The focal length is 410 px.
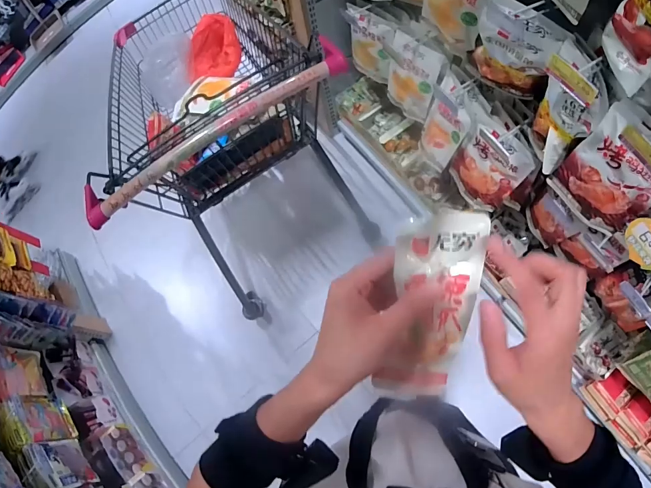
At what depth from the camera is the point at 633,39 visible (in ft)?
1.225

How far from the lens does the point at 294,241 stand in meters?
1.479

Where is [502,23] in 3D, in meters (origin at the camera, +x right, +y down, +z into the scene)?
(0.271, -0.379, 0.569)

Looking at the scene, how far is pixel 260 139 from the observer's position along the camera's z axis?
0.922 meters

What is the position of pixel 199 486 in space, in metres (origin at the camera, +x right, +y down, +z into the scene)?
(-0.132, 0.218, 0.323)

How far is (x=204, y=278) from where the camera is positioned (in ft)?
5.061

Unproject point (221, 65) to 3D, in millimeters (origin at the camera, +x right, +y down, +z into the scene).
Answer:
(-351, -551, 1175)

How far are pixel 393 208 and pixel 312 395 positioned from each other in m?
1.231

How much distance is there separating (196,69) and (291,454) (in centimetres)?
118.2

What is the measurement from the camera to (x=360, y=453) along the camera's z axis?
1.468 ft

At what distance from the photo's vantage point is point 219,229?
5.101 ft

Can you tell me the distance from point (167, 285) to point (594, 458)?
153.8cm

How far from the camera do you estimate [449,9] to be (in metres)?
0.742

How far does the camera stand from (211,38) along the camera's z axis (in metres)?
1.148

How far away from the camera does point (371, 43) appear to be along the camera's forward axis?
1065 mm

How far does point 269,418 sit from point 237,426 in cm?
5.8
